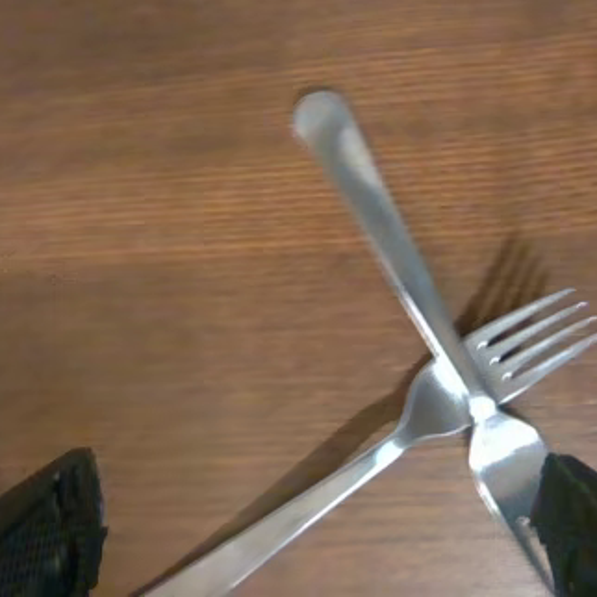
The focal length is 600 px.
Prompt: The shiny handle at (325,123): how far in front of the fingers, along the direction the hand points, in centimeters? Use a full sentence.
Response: Only counting the approach direction, the shiny handle at (325,123) is forward of the fingertip plane by 13.8 centimeters.

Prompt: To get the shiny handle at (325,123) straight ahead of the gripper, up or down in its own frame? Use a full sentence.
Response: In the gripper's frame, the vertical direction toward the shiny handle at (325,123) is up.

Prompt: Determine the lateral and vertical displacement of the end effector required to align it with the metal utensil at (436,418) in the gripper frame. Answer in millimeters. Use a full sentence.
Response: The in-plane displacement from the gripper axis to the metal utensil at (436,418) amounts to 40 millimeters right and 63 millimeters down.

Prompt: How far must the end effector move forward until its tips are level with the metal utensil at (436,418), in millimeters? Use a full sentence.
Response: The forward offset of the metal utensil at (436,418) from the gripper's fingertips along the gripper's axis is 94 millimeters.

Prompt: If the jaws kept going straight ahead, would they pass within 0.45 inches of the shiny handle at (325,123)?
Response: Nope

